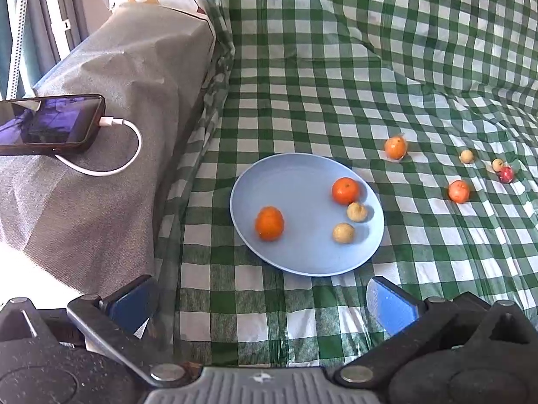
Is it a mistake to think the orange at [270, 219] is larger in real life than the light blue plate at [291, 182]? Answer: yes
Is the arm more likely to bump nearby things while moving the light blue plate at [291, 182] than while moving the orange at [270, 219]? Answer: yes
